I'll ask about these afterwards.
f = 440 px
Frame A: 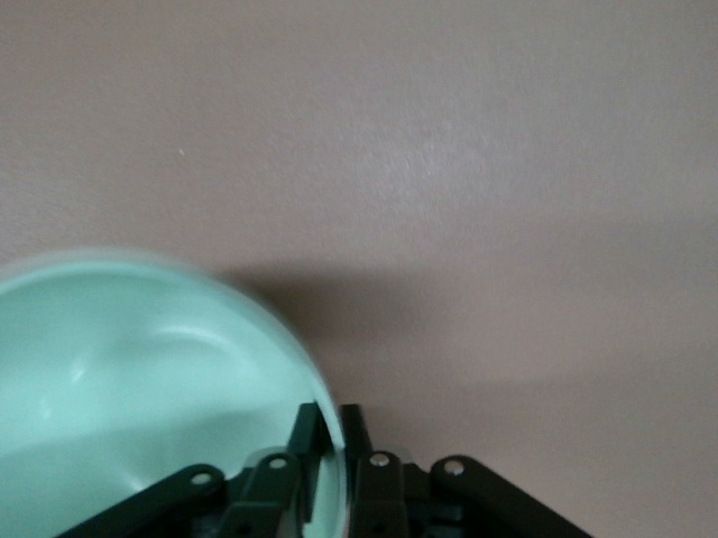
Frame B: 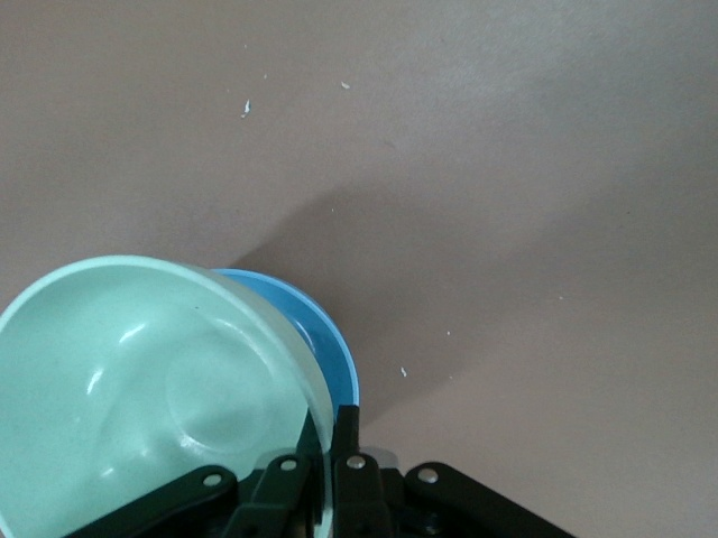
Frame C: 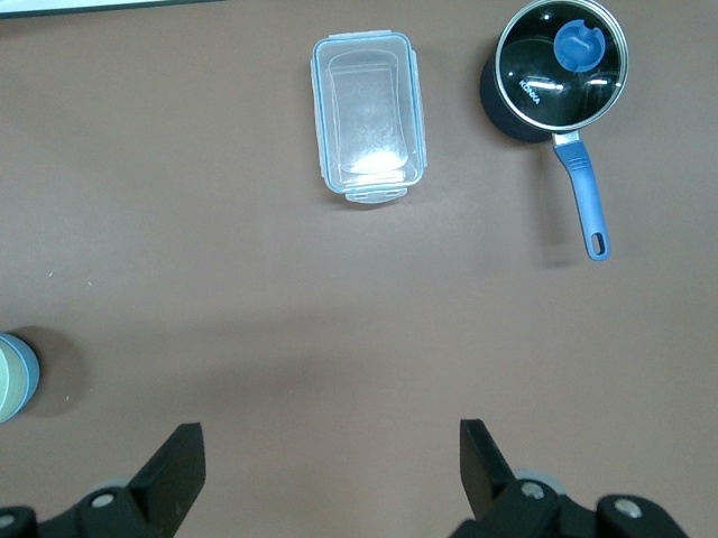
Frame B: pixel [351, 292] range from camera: 26.5 centimeters.
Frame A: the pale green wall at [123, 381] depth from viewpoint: 16.7 centimeters.
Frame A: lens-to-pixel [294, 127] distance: 16.5 centimeters.
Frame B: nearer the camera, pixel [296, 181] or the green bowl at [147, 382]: The green bowl at [147, 382].
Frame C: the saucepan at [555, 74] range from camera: 55.7 centimeters.
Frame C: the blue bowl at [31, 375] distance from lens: 59.6 centimeters.
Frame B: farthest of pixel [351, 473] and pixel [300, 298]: Pixel [300, 298].
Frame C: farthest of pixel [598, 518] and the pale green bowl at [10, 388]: The pale green bowl at [10, 388].
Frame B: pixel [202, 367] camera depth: 20.2 centimeters.
